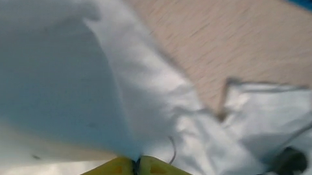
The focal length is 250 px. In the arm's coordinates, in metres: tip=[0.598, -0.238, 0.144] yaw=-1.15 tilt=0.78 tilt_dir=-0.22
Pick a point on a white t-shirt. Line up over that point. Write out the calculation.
White t-shirt: pixel (23, 71)
Spot straight below the gripper: (60, 138)
Gap right in the image ≈ -0.028 m
Gap up in the image ≈ 0.050 m
Image right, in the arm's axes = (cos(yaw), sin(yaw)) = (cos(-1.15), sin(-1.15)) = (0.408, -0.913)
Image up, in the arm's axes = (-sin(yaw), cos(yaw)) = (0.913, 0.408)
Move = gap right · image right + gap up · image up = -0.028 · (0.408, -0.913) + 0.050 · (0.913, 0.408) = (0.034, 0.046) m
Target = tip + move = (0.598, -0.238) + (0.034, 0.046) = (0.632, -0.192) m
Distance to move = √(0.034² + 0.046²) = 0.057 m
Lined up before moving (within 0.02 m)? 0.057 ≥ 0.02, so no
